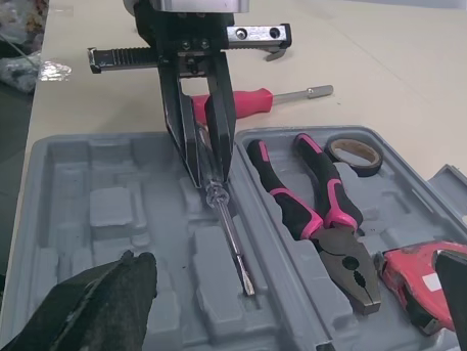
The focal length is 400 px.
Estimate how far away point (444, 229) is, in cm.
25.2
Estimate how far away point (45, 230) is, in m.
0.202
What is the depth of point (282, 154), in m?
0.297
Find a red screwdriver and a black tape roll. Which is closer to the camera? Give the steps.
Red screwdriver: pixel (249, 100), depth ≈ 34.8 cm
Black tape roll: pixel (357, 157), depth ≈ 30.6 cm
Comparison: 30.6 < 34.8
Closer to the camera: black tape roll
